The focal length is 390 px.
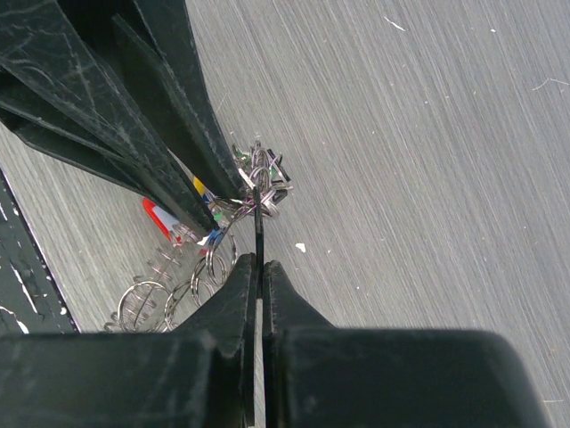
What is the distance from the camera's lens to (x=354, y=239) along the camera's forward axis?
0.36 metres

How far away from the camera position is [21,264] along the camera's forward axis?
0.28m

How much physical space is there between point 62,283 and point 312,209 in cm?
21.2

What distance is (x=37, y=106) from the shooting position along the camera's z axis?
0.11m

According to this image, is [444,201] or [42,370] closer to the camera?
[42,370]

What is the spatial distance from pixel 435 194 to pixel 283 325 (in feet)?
1.15

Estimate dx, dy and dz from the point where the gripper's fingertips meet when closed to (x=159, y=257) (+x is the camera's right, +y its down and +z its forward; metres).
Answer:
(-0.092, 0.015, 0.158)

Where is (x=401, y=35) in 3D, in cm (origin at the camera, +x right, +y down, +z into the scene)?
(11.6, -17.8, 38.9)

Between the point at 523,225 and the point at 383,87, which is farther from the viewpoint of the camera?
the point at 523,225

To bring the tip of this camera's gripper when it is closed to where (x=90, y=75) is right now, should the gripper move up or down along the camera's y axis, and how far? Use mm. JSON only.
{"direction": "up", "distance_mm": 55}

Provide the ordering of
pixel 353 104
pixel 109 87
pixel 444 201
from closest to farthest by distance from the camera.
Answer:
1. pixel 109 87
2. pixel 353 104
3. pixel 444 201

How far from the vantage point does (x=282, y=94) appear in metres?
0.35

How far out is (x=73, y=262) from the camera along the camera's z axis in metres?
0.29

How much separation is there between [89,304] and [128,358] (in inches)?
11.65

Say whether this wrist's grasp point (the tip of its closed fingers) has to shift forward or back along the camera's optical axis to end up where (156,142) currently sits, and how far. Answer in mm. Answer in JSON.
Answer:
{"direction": "back", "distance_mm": 35}

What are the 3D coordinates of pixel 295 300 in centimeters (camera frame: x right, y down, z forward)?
(0.3, 2.2, 9.8)

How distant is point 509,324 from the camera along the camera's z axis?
41.5 cm

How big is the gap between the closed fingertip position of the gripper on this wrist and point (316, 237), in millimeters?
205

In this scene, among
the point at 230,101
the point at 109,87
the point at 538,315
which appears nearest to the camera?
the point at 109,87

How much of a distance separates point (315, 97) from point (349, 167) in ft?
0.23

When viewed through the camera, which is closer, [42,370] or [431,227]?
[42,370]

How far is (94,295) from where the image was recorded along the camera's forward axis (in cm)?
29.0

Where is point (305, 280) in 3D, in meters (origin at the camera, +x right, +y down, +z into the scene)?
(0.018, 0.059, 0.345)

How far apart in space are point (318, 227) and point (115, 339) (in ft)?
1.05

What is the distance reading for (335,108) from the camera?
1.190ft

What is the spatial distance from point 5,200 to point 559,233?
21.46 inches

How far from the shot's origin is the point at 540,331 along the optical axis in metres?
0.43
